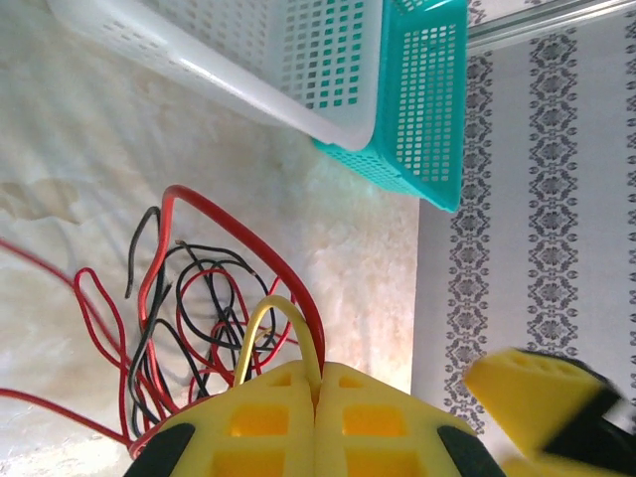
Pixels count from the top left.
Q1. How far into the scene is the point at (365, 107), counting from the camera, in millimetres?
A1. approximately 342 mm

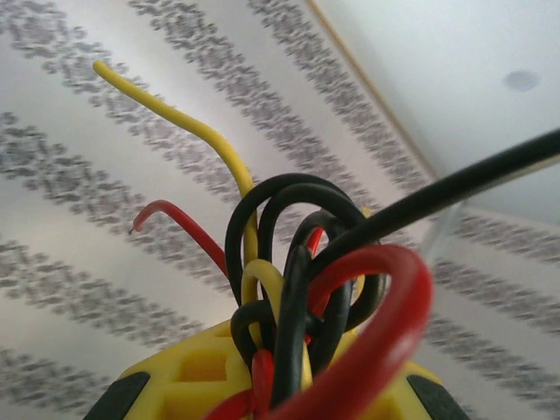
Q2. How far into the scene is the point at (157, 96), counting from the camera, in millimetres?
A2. approximately 493 mm

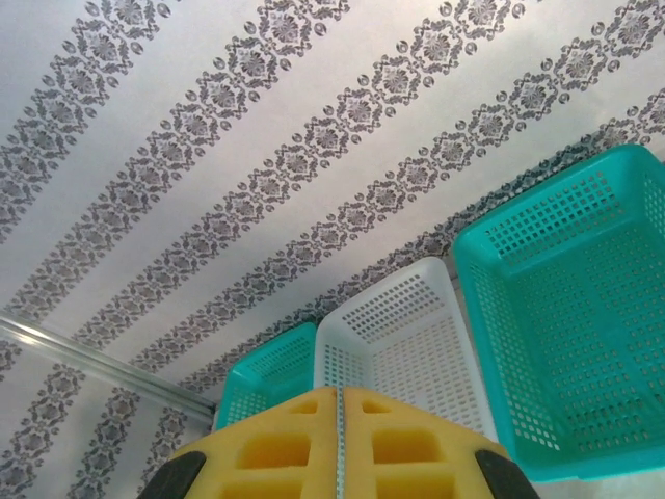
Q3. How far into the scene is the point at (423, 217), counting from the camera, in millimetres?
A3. approximately 658 mm

